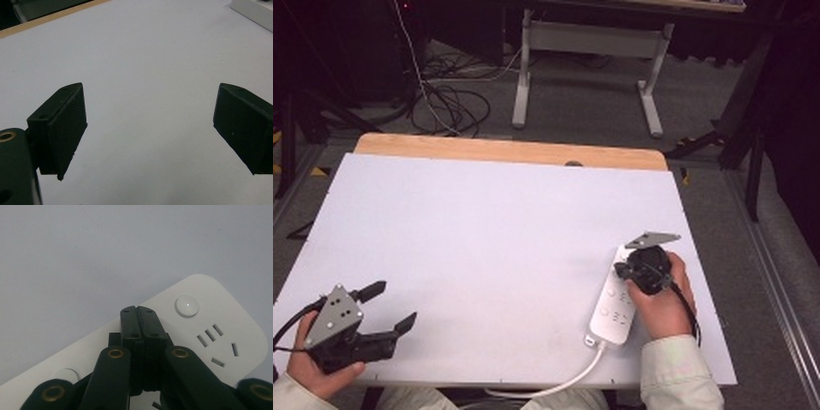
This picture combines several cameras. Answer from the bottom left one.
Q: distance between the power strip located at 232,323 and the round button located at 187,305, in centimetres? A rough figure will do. 3 centimetres
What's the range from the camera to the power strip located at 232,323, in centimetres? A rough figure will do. 11 centimetres
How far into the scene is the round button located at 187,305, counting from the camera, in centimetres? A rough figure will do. 12 centimetres
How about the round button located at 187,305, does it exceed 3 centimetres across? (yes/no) no
